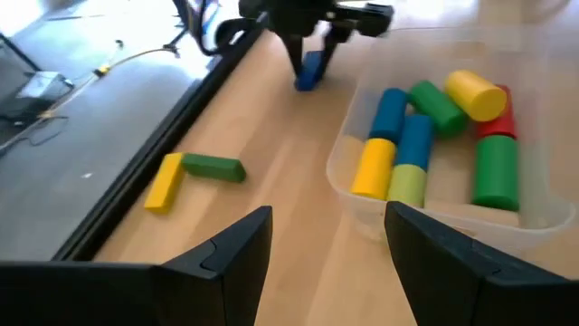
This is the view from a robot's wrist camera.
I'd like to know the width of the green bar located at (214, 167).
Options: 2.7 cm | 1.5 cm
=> 2.7 cm
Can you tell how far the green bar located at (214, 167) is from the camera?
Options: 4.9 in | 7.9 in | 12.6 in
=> 12.6 in
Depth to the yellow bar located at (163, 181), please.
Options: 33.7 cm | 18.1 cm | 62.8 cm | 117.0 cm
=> 33.7 cm
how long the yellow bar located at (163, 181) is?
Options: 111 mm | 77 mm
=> 77 mm
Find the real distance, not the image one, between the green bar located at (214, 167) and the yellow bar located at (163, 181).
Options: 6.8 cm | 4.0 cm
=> 6.8 cm
